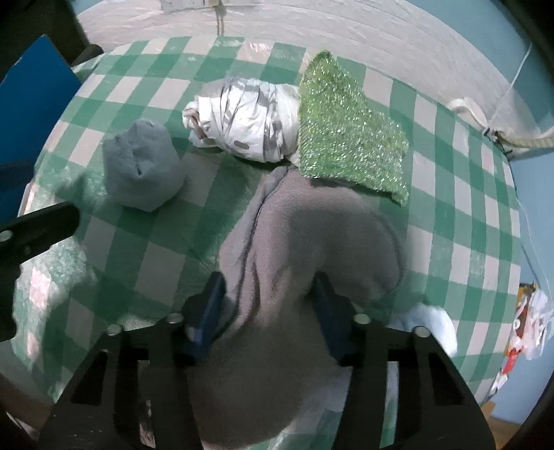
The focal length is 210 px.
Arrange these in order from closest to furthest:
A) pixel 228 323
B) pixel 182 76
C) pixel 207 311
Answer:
1. pixel 207 311
2. pixel 228 323
3. pixel 182 76

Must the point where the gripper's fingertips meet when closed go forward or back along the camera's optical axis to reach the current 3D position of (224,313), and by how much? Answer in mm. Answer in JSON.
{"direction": "back", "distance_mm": 29}

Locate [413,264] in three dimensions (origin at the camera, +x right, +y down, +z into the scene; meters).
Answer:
(0.110, 0.031, 0.131)

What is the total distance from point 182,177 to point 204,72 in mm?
112

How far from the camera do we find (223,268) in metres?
0.110

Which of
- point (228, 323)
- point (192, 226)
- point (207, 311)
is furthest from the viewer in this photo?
point (192, 226)

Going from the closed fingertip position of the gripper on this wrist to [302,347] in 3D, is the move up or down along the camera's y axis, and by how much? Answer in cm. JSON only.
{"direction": "down", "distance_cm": 3.4}

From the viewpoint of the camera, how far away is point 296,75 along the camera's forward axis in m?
0.152

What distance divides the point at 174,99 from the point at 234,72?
5.7 cm

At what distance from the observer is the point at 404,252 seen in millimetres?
131

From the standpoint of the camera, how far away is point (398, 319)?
4.56 inches

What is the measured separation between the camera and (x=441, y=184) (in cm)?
14.7

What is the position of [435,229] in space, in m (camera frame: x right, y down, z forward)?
(0.139, 0.005, 0.138)

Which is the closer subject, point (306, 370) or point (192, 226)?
point (306, 370)

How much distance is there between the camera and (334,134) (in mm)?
112

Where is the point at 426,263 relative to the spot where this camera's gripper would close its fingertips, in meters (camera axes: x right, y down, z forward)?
(0.123, -0.005, 0.003)

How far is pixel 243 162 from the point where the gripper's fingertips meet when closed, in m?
0.080

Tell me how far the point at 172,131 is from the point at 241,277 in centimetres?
11.8

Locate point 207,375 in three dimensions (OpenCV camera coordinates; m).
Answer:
(-0.034, 0.087, 0.097)

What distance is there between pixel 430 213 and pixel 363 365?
0.492 ft

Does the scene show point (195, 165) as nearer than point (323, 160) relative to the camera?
No

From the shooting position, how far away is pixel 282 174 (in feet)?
0.423

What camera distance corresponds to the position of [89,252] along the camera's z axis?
11.3 cm

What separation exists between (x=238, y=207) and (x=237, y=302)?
0.190 ft

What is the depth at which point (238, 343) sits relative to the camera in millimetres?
102

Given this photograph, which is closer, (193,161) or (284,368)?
(284,368)

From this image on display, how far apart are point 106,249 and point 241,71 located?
178mm
